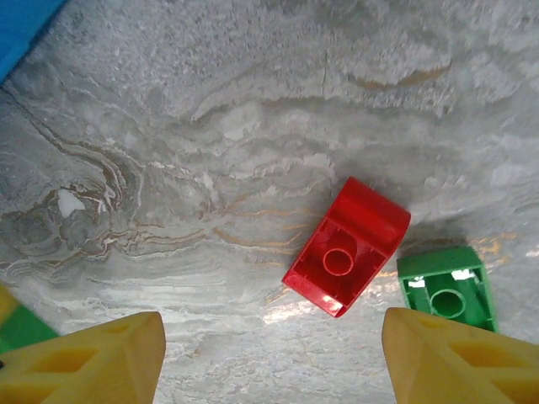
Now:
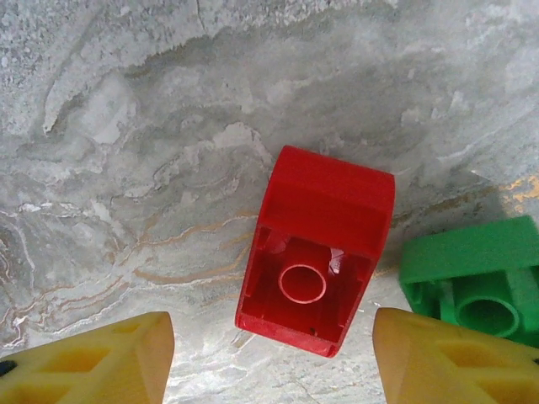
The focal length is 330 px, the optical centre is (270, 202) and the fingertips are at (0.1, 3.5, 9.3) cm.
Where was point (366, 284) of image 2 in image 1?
[378, 271]
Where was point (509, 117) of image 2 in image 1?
[488, 199]
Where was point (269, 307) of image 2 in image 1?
[310, 271]
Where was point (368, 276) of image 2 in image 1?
[380, 267]
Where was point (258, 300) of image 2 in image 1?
[304, 266]
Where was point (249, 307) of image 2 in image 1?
[299, 268]
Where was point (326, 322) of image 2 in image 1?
[343, 291]
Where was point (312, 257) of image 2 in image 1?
[349, 247]
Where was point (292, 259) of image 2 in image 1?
[337, 245]
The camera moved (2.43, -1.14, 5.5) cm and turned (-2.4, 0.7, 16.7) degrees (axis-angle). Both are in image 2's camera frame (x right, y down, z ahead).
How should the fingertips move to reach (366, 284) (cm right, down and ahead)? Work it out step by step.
In image 1: (378, 271)
Lens distortion: small
Without the rotation = (378, 271) rotated by (2.4, -0.7, -16.7) degrees = (386, 224)
Disparity in y = 224 − 284 = -60 px
Pixels from centre = 224 − 202 = 22 px
Depth = (focal length × move down − pixels from centre × move ahead) ÷ disparity = (330 × (-1.14) − 22 × 5.5) ÷ (-60) = (-376.2 − 121) ÷ (-60) = -497.2 ÷ (-60) = 8.3 cm
Right of the camera = (x − centre x) × depth ÷ focal length = (366 − 270) × 8.3 ÷ 330 = 2.4 cm
Down from the camera = (y − centre y) × depth ÷ focal length = (284 − 202) × 8.3 ÷ 330 = 2.1 cm
Offset = (right, down, depth) − fingertips = (2.4, 2.1, 8.3) − (0.1, 3.5, 9.3) = (2.3, -1.4, -1.0) cm
Between the fingers? maybe
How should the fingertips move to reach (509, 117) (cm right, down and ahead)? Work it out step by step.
In image 1: (488, 199)
Lens distortion: small
Without the rotation = (488, 199) rotated by (2.4, -0.7, -16.7) degrees = (471, 124)
Disparity in x = 471 − 509 = -38 px
Pixels from centre = 471 − 270 = 201 px
Depth = (focal length × move right − pixels from centre × move ahead) ÷ disparity = (330 × 2.43 − 201 × 5.5) ÷ (-38) = (801.9 − 1105.5) ÷ (-38) = -303.6 ÷ (-38) = 8.0 cm
Right of the camera = (x − centre x) × depth ÷ focal length = (509 − 270) × 8.0 ÷ 330 = 5.8 cm
Down from the camera = (y − centre y) × depth ÷ focal length = (117 − 202) × 8.0 ÷ 330 = -2.1 cm
Offset = (right, down, depth) − fingertips = (5.8, -2.1, 8.0) − (0.1, 3.5, 9.3) = (5.7, -5.6, -1.3) cm
Between the fingers? no
